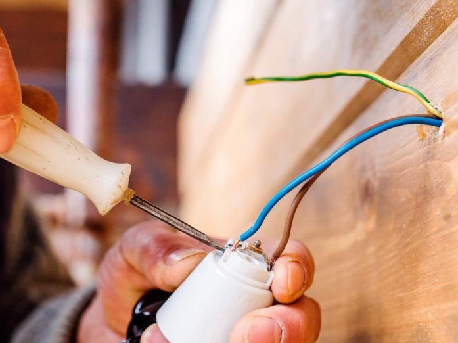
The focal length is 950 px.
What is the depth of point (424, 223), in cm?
37.2
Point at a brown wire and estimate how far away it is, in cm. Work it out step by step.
Pixel: (309, 185)
Opposite edges: (271, 264), (405, 114)
Size in the image = √((405 - 271)² + (264 - 114)²) = 201 px
Physical size ≈ 8.1 cm
Distance from the camera = focal length · physical size / size in the image = 950 · 8.1 / 201 = 38.3 cm
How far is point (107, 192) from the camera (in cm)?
38.1
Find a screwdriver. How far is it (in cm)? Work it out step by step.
Pixel: (81, 171)
Opposite edges: (18, 133), (221, 250)
Size in the image = √((221 - 18)² + (250 - 133)²) = 234 px
Physical size ≈ 9.4 cm
Distance from the camera = focal length · physical size / size in the image = 950 · 9.4 / 234 = 38.2 cm
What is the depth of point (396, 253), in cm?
39.9
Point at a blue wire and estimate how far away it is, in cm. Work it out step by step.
Pixel: (332, 160)
Opposite edges: (239, 236), (438, 118)
Size in the image = √((438 - 239)² + (236 - 118)²) = 231 px
Physical size ≈ 9.0 cm
Distance from the camera = focal length · physical size / size in the image = 950 · 9.0 / 231 = 37.0 cm
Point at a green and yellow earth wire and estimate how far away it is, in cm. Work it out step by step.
Pixel: (353, 73)
Opposite edges: (246, 79), (441, 112)
Size in the image = √((441 - 246)² + (112 - 79)²) = 198 px
Physical size ≈ 7.9 cm
Distance from the camera = focal length · physical size / size in the image = 950 · 7.9 / 198 = 37.9 cm
